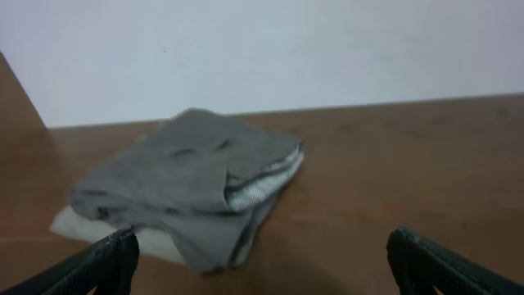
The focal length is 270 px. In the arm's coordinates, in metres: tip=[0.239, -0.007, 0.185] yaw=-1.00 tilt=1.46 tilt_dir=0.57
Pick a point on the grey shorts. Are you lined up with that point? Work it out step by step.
Grey shorts: pixel (188, 177)
Spot straight below the gripper: below the image
Error right in the image ≈ -0.084 m
Error up in the image ≈ 0.161 m
Image right, in the arm's axes = (cos(yaw), sin(yaw)) = (cos(-1.00), sin(-1.00)) = (0.540, -0.841)
Image up, in the arm's axes = (-sin(yaw), cos(yaw)) = (0.841, 0.540)
Move = error right * image right + error up * image up = -0.084 * (0.540, -0.841) + 0.161 * (0.841, 0.540) = (0.090, 0.158) m
Target = tip + move = (0.239, -0.007) + (0.090, 0.158) = (0.329, 0.151) m
Distance to move = sqrt(0.090^2 + 0.158^2) = 0.182 m
Lined up (within 0.02 m)? 0.182 >= 0.02, so no
